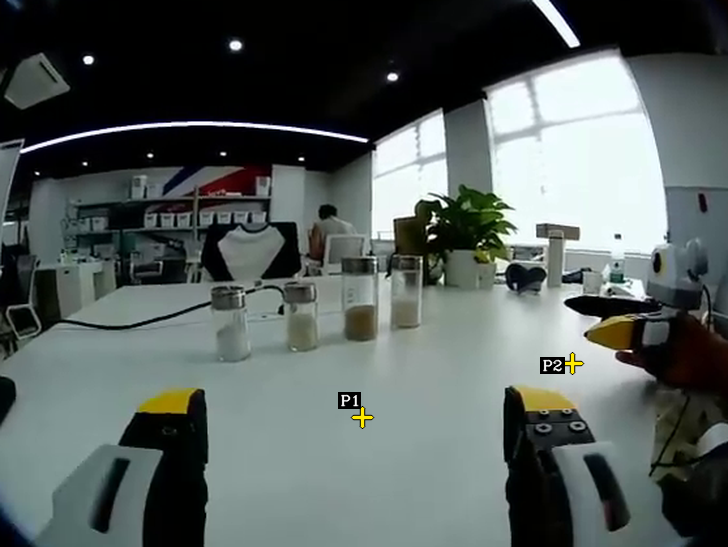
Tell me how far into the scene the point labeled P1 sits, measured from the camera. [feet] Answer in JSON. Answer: {"result_ft": 0.7}
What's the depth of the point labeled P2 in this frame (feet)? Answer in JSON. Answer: {"result_ft": 0.9}
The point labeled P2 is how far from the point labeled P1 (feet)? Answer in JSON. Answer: {"result_ft": 0.9}
